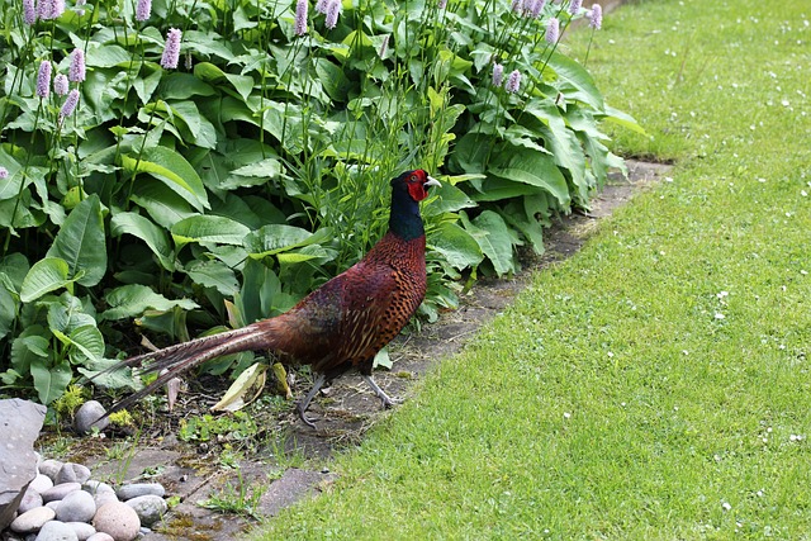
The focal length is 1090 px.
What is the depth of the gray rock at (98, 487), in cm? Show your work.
Edges: (82, 487), (112, 487)
Actual size: about 10.8 cm
Size in the image = 112 - 82 = 30 px
Distance = focal length * actual size / size in the image = 1090 * 10.8 / 30 = 392.4 cm
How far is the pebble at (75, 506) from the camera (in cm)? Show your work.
Edges: (55, 508), (96, 508)
Actual size: about 14.1 cm
Size in the image = 96 - 55 = 41 px
Distance = focal length * actual size / size in the image = 1090 * 14.1 / 41 = 374.9 cm
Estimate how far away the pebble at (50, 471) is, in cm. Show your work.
Edges: (39, 463), (59, 473)
Actual size: about 7.8 cm
Size in the image = sqrt((59 - 39)^2 + (473 - 463)^2) = 22 px
Distance = focal length * actual size / size in the image = 1090 * 7.8 / 22 = 386.5 cm
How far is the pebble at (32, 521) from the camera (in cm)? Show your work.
Edges: (13, 531), (52, 509)
Actual size: about 15.0 cm
Size in the image = sqrt((52 - 13)^2 + (531 - 509)^2) = 45 px
Distance = focal length * actual size / size in the image = 1090 * 15.0 / 45 = 363.3 cm
